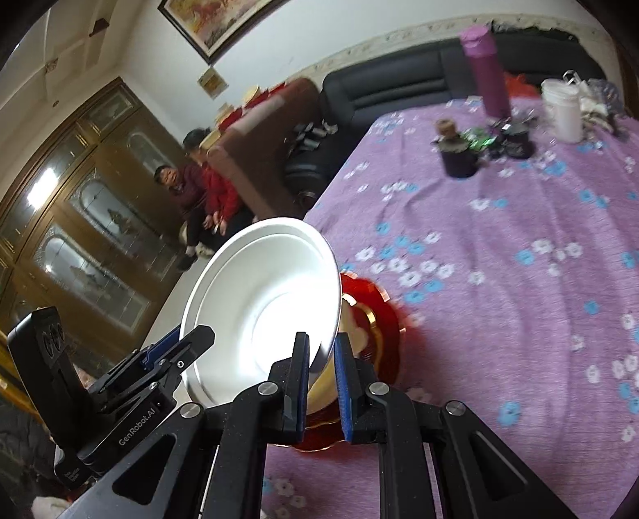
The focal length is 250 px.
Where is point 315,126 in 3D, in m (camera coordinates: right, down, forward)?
(-0.025, -0.886, 1.504)

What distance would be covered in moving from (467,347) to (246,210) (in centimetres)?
156.7

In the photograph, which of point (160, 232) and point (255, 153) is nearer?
point (255, 153)

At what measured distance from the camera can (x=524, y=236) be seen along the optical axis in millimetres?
232

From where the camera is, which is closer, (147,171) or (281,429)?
(281,429)

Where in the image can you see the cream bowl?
(321, 384)

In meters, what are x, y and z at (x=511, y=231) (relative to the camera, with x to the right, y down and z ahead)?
(0.240, -0.039, 0.247)

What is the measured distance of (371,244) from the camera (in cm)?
36.3

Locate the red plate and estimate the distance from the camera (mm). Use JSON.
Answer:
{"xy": [374, 314], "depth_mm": 253}

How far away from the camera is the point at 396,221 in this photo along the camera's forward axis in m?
0.360

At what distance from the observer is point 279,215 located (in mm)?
1508

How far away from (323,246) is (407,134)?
20.13 inches

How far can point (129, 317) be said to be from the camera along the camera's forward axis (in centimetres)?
226.3

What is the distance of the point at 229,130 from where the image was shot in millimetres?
1170

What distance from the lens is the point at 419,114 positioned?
1.799 feet

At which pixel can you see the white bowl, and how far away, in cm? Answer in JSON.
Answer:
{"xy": [272, 294], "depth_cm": 20.1}

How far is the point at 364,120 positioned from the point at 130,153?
2.679 metres

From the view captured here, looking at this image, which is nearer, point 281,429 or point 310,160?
point 281,429

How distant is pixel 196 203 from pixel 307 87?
1.285m

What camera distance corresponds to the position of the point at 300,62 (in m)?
1.470
